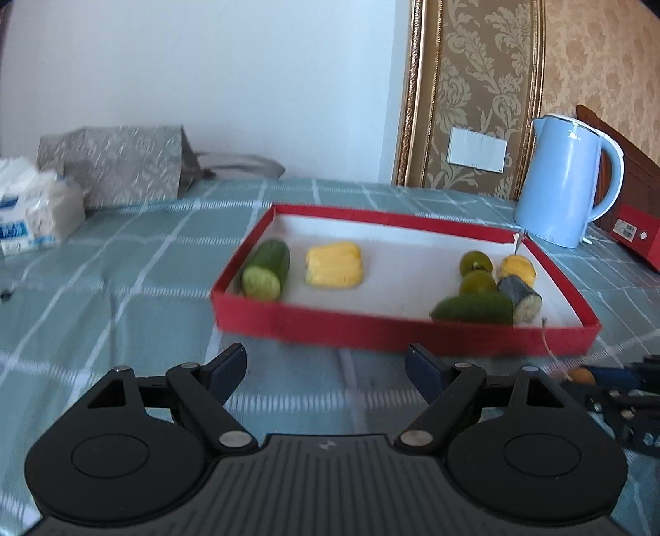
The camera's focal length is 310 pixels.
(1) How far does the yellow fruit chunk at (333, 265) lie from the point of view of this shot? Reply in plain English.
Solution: Around 25.3 cm.
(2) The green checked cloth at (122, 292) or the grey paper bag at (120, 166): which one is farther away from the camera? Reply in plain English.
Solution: The grey paper bag is deeper.
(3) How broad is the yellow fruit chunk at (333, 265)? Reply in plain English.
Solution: Close to 4.6 cm.
